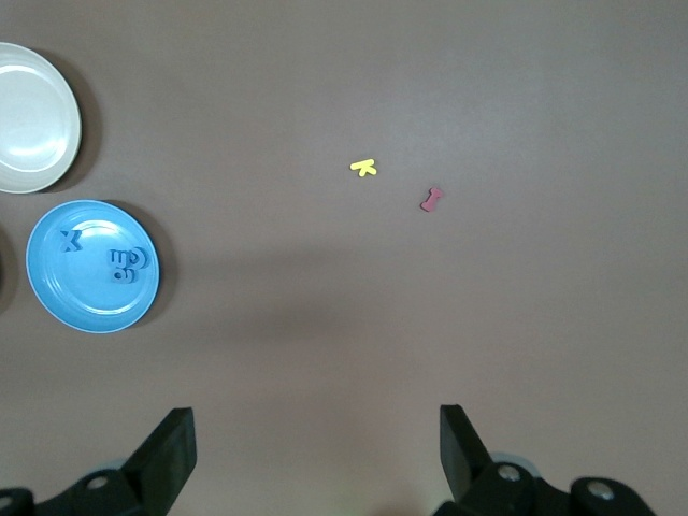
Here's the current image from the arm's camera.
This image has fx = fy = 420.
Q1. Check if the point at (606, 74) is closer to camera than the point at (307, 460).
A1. yep

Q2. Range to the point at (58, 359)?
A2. 66.1cm

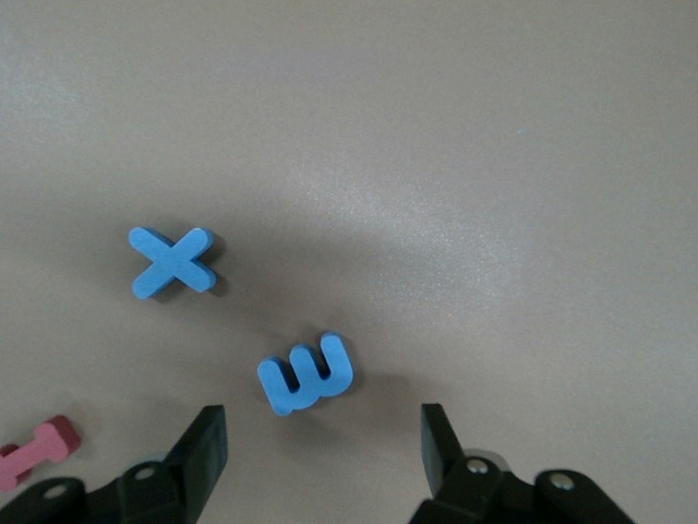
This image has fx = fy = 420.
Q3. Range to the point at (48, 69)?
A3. 17.1cm

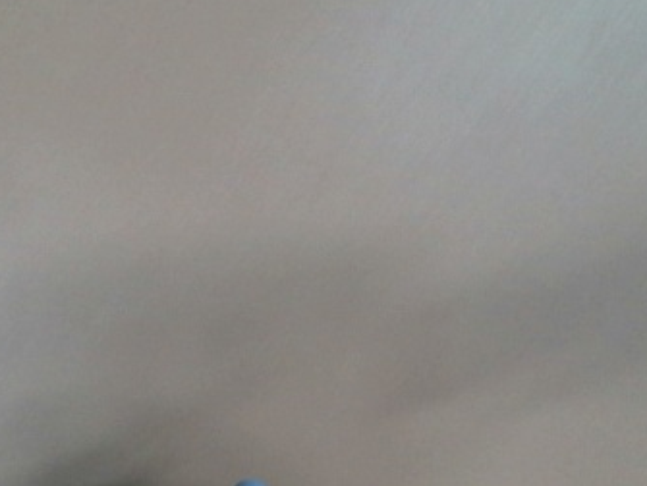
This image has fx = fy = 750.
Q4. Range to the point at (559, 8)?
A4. 24.7cm

